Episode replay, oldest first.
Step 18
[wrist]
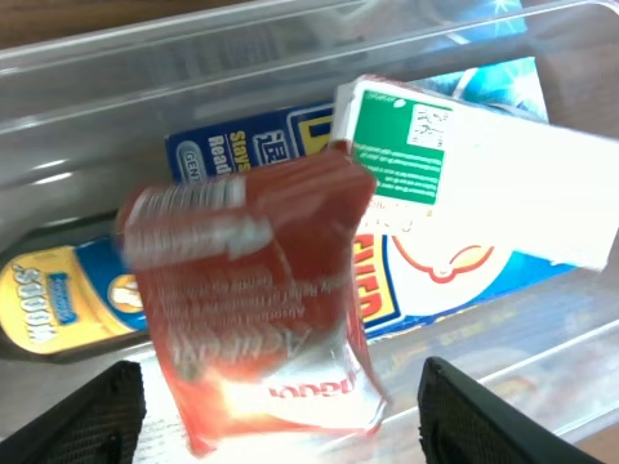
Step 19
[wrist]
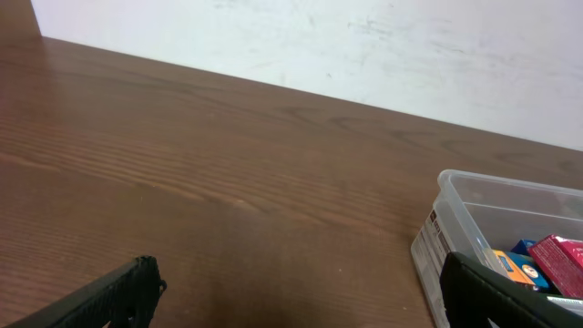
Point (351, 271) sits 11.3in from the camera.
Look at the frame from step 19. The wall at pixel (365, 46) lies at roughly 20.8in from the camera.
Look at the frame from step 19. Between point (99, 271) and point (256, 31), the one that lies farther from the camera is point (256, 31).
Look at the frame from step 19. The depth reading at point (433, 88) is 22.2in.
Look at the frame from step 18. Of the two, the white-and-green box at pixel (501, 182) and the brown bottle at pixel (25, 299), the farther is the white-and-green box.
